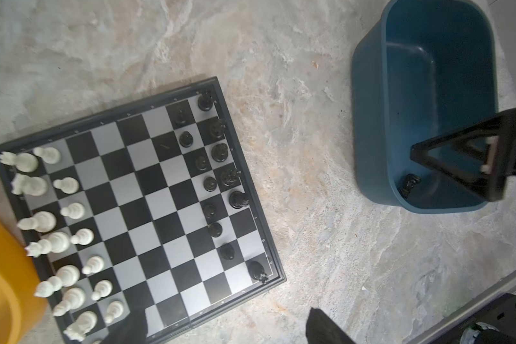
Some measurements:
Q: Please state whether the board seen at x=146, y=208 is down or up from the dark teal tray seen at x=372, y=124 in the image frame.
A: down
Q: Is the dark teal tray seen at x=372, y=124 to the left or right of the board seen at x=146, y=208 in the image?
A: right
